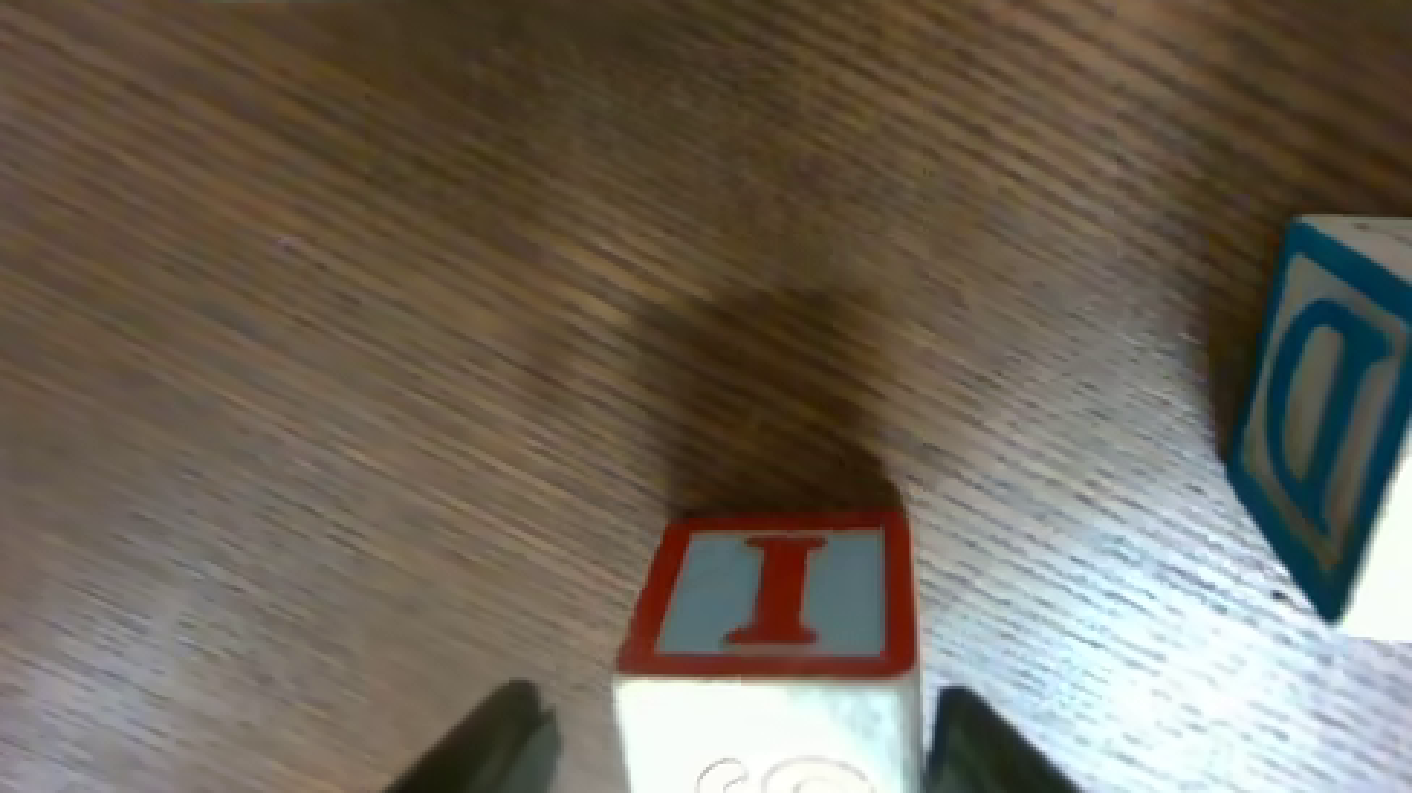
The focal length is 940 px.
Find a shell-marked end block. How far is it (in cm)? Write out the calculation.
Pixel: (771, 669)
Edges: (618, 720), (919, 709)
Span in pixels = √((919 − 618)² + (720 − 709)²) = 301 px
Actual span ≈ 2.8 cm
Depth = focal length × actual span / span in pixels = 940 × 2.8 / 301 = 8.7 cm
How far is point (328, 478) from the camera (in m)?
0.12
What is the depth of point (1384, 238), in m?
0.08
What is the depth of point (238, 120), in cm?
10.6
